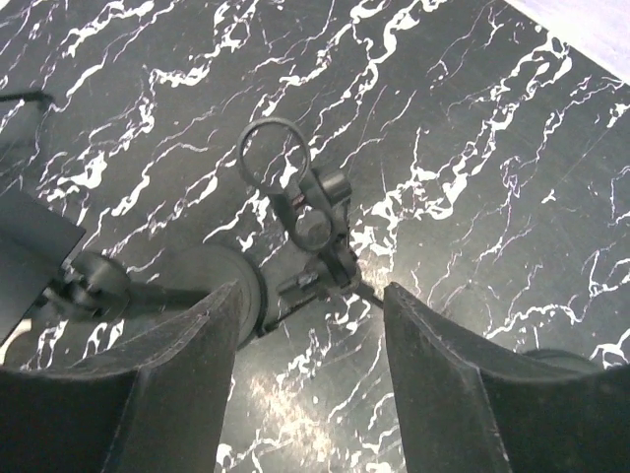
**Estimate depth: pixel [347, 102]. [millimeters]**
The camera is 386 millimeters from pixel [347, 102].

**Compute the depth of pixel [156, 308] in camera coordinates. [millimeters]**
255 millimeters or so.

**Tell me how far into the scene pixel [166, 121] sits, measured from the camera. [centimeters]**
40.5 centimeters.

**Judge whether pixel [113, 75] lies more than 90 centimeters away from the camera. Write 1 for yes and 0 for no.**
0

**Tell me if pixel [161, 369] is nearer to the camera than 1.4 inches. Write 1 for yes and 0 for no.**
0

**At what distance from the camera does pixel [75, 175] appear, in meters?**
Depth: 0.407 meters.

